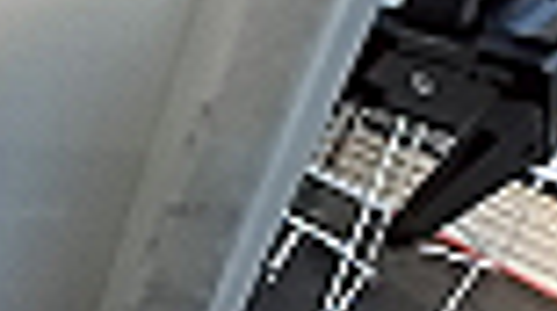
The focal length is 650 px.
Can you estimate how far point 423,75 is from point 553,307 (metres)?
2.645 metres
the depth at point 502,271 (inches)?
107.1 inches
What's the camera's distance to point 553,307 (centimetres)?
265.3 centimetres
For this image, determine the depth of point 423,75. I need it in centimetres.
26.4 centimetres
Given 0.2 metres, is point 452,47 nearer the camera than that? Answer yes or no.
No
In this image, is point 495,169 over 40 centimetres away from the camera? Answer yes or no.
No
